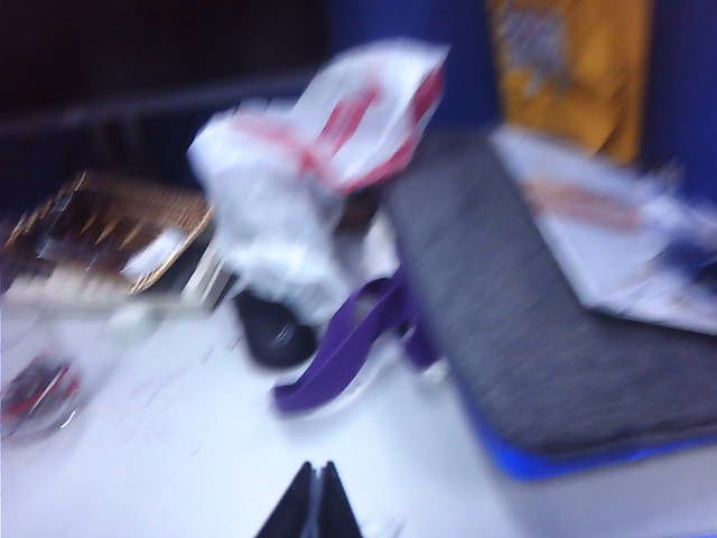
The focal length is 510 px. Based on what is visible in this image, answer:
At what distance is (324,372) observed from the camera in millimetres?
376

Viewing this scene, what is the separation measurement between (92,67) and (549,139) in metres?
0.55

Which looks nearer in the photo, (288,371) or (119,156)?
(288,371)

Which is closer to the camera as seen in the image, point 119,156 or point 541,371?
point 541,371

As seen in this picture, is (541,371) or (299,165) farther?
(299,165)

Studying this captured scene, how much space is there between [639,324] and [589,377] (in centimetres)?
5.9

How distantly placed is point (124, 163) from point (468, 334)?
1.930ft

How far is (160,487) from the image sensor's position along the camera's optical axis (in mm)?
352

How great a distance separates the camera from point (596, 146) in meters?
0.61

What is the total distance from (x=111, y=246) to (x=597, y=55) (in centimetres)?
56.9

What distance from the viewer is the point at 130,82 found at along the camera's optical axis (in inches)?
22.61

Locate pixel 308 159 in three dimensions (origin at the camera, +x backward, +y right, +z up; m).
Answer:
(-0.456, -0.050, 0.097)

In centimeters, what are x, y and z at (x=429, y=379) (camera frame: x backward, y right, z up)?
(-39.9, 5.1, -8.8)

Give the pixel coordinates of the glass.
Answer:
[39, 387]

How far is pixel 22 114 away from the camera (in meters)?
0.59

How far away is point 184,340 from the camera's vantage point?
496 millimetres

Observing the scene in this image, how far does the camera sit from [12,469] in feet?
1.26

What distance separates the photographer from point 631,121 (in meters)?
0.59
